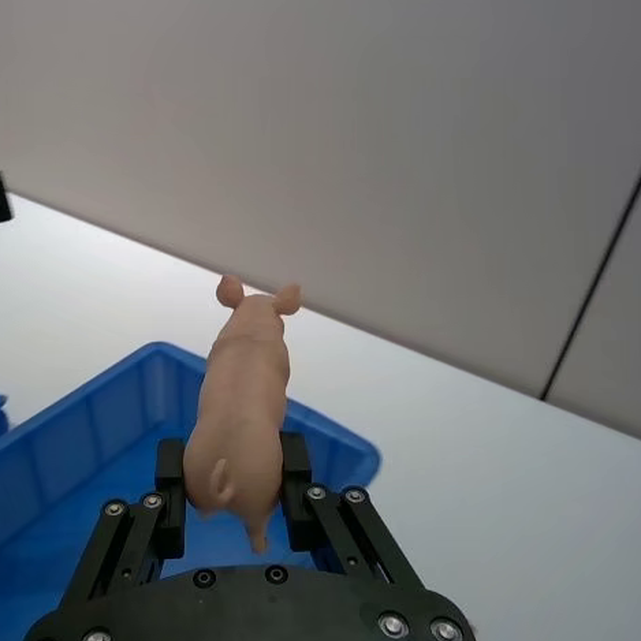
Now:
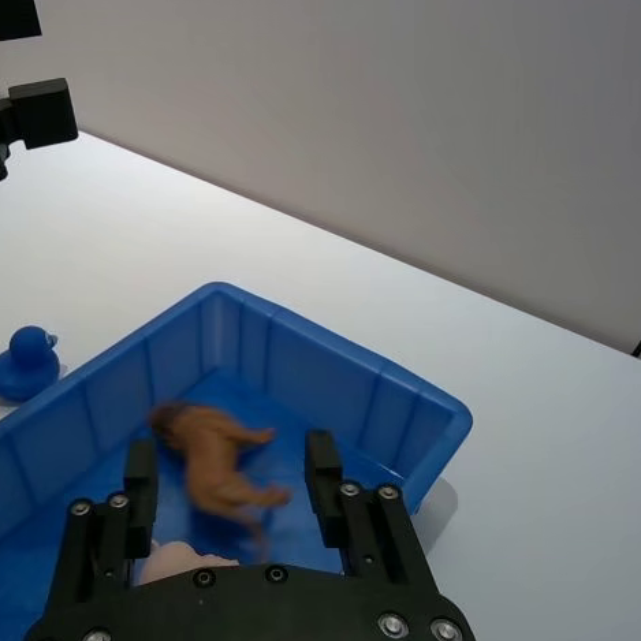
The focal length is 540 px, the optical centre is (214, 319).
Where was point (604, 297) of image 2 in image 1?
[507, 347]
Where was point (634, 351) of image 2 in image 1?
[541, 395]
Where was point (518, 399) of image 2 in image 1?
[436, 442]
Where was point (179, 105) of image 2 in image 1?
[129, 181]
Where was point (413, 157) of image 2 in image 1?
[337, 227]
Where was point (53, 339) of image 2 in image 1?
[3, 399]
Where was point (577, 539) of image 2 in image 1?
[485, 566]
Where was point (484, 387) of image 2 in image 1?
[405, 432]
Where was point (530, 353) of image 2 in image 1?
[447, 400]
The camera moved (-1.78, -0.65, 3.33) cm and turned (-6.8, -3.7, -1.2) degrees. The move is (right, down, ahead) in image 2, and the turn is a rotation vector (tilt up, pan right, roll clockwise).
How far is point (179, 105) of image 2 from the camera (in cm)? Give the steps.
In image 1: (129, 181)
Lens distortion: small
With the camera's turn undone = (129, 181) rotated by (6.8, 3.7, 1.2) degrees = (166, 110)
Disparity in x = 166 - 179 = -13 px
Pixels from centre = 166 - 214 = -48 px
Depth = (focal length * move right - pixels from centre * move ahead) / disparity = (540 * (-1.78) - (-48) * 3.33) / (-13) = (-961.2 - (-159.84)) / (-13) = -801.36 / (-13) = 61.6 cm
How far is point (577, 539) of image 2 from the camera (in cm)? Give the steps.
In image 1: (485, 566)
Lens distortion: small
With the camera's turn undone = (485, 566) rotated by (6.8, 3.7, 1.2) degrees = (512, 505)
Disparity in x = 512 - 577 = -65 px
Pixels from centre = 512 - 214 = 298 px
Depth = (focal length * move right - pixels from centre * move ahead) / disparity = (540 * (-1.78) - 298 * 3.33) / (-65) = (-961.2 - 992.34) / (-65) = -1953.54 / (-65) = 30.1 cm
